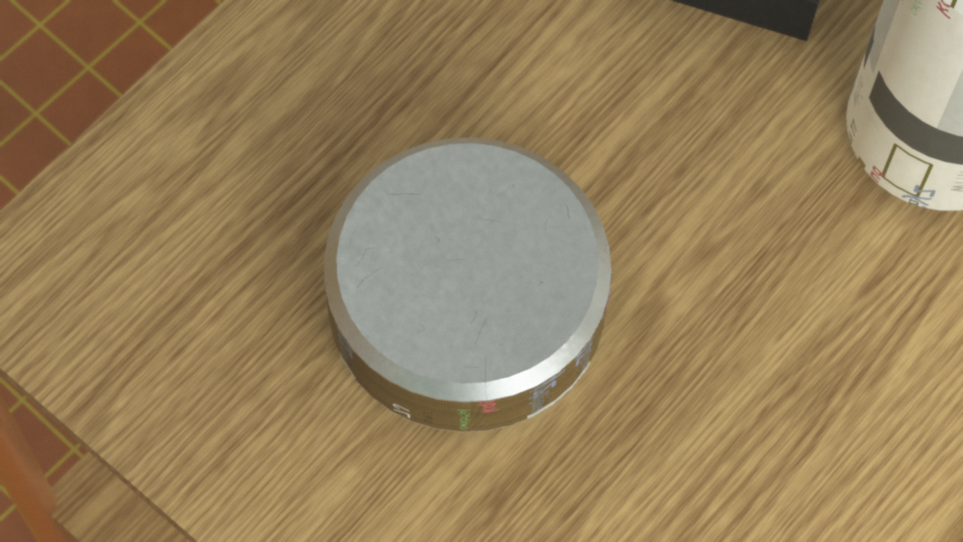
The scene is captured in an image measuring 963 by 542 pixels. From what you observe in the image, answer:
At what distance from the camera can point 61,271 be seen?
26.81 inches

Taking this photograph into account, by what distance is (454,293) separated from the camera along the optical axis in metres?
0.641

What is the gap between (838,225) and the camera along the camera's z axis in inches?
27.17

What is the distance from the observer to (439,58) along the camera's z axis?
712 mm

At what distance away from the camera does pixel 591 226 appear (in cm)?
65.0

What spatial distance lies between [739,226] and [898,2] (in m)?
0.101

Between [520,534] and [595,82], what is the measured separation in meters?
0.153

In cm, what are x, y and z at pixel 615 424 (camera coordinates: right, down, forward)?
(4.0, 4.6, 66.3)

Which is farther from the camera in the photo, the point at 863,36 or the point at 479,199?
the point at 863,36

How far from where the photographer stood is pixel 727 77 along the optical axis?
0.710 metres

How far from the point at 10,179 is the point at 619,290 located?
58.6 cm

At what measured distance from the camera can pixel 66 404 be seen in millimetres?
664

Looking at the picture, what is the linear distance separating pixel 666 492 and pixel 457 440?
64mm

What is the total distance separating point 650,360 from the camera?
2.203ft

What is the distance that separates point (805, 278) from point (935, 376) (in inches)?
1.96

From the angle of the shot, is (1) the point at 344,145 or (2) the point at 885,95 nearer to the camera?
(2) the point at 885,95

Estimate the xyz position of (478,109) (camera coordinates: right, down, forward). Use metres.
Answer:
(-0.001, -0.052, 0.705)

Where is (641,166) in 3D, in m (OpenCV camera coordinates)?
(0.051, -0.033, 0.697)

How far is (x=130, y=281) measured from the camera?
0.680m

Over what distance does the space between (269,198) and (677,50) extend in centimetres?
14.1
